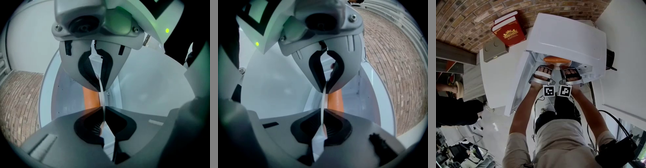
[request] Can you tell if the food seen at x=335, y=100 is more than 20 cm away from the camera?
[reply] No
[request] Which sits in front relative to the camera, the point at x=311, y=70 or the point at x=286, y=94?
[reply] The point at x=311, y=70
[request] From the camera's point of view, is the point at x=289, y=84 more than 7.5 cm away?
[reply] Yes
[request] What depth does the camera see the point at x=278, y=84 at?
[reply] 10.8 cm
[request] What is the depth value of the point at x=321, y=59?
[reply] 19.4 cm
